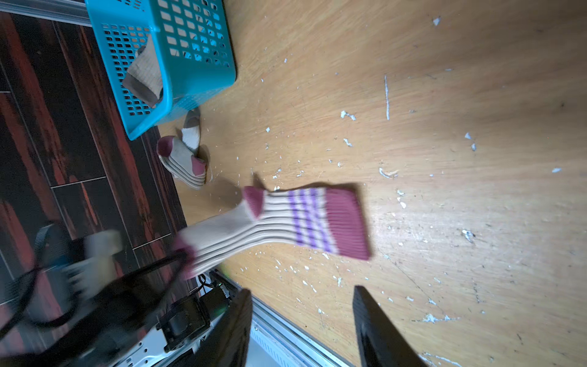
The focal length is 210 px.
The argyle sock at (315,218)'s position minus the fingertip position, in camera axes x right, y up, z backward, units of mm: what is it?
(22, 10, -154)
